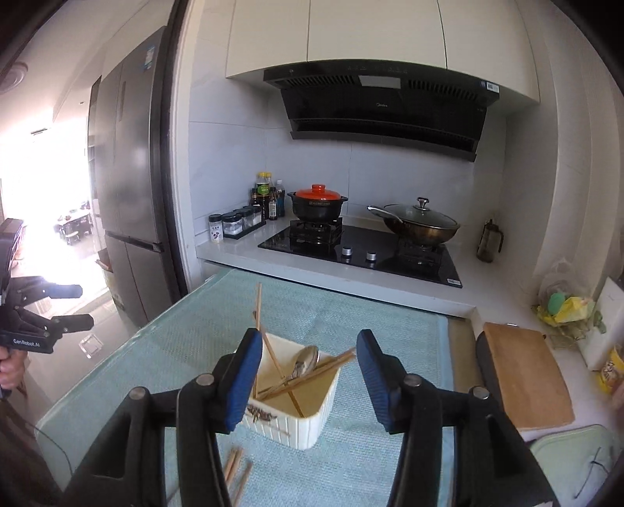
Question: Quick one: point x=116, y=338 nearer the lens than point x=152, y=274? Answer yes or no.
Answer: no

Question: Depth estimate for point x=151, y=108, please. Report lengths in cm.
Answer: It's roughly 63.4 cm from the lens.

Question: Do you think point x=151, y=385 or point x=210, y=314 is closer to the camera?
Answer: Going with point x=151, y=385.

Question: How far off is point x=170, y=303 from whoever took this picture? Report lengths in cm.
Answer: Its depth is about 105.4 cm.

Question: Find the depth of point x=380, y=135. Report lengths in cm.
Answer: Roughly 90.2 cm from the viewpoint.

